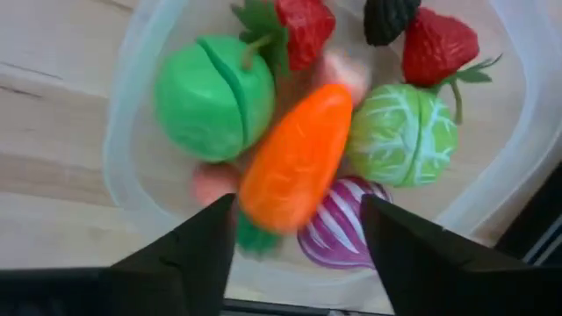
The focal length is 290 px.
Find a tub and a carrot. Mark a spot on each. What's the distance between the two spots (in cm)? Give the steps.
Tub: pixel (132, 105), depth: about 14.9 cm
Carrot: pixel (294, 162), depth: about 11.7 cm
Offset in the image plane: about 8.9 cm
Depth offset = 14.9 - 11.7 = 3.2 cm
Distance = sqrt(offset in the image plane^2 + depth offset^2) = sqrt(8.9^2 + 3.2^2) = 9.5 cm
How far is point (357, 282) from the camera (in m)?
0.23
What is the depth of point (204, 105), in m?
0.10
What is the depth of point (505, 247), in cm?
21.5
